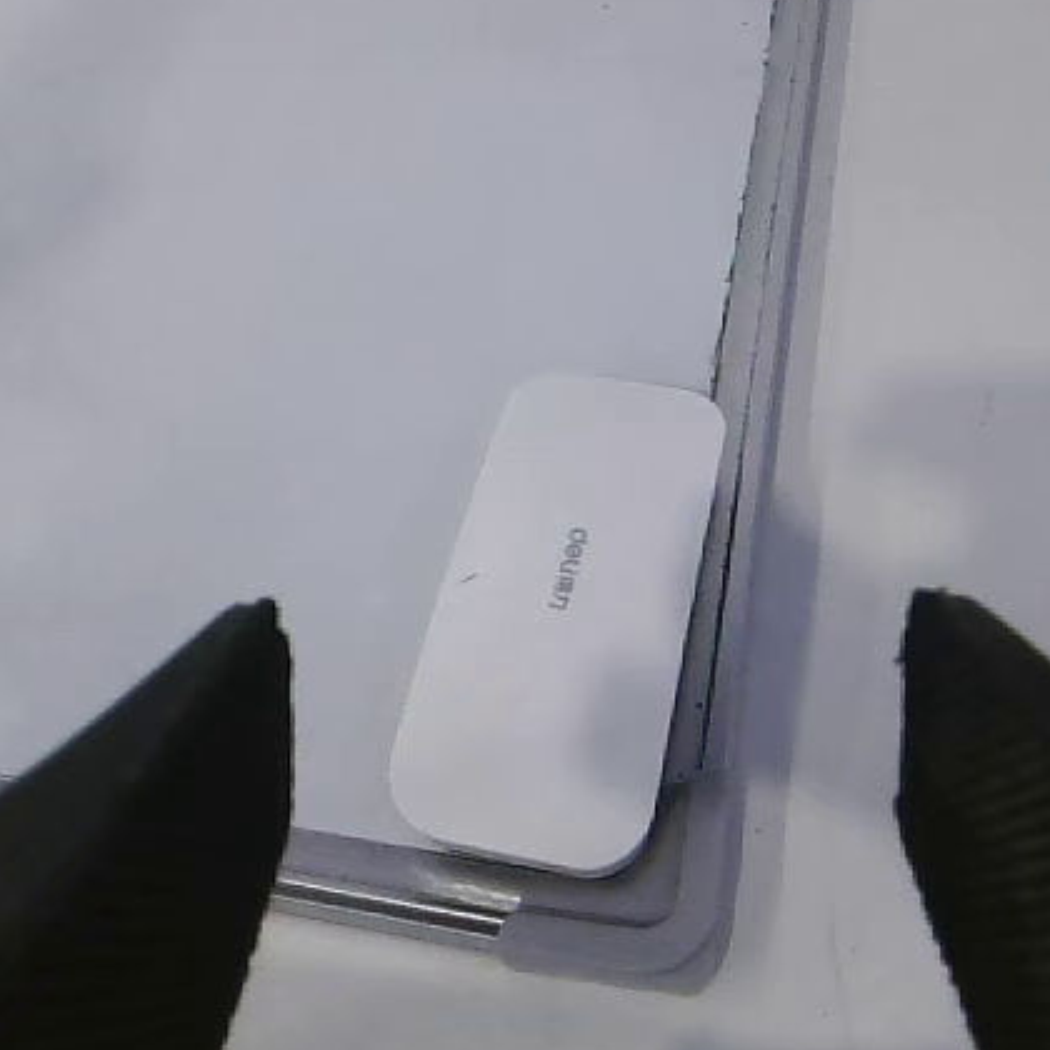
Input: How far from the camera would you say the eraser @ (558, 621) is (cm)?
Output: About 32.5 cm from the camera.
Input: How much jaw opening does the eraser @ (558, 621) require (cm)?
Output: Something like 6.7 cm.
